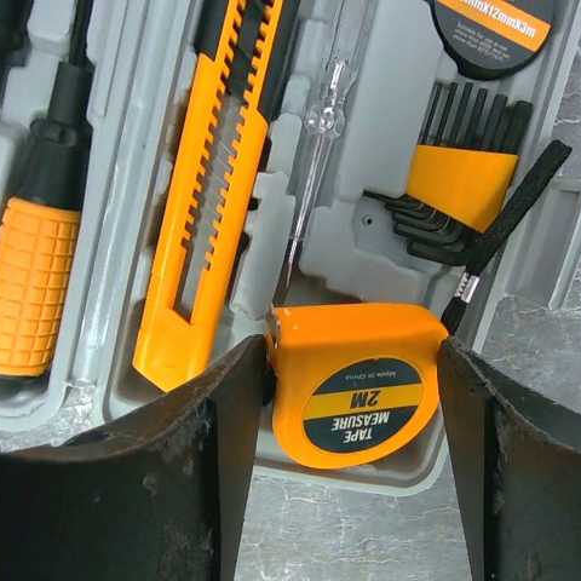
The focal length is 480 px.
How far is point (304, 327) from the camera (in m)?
0.134
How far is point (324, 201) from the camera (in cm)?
15.5
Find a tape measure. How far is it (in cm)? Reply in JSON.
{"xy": [355, 369], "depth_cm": 13.8}
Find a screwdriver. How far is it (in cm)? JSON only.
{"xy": [29, 269], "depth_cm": 13.6}
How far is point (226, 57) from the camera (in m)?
0.139
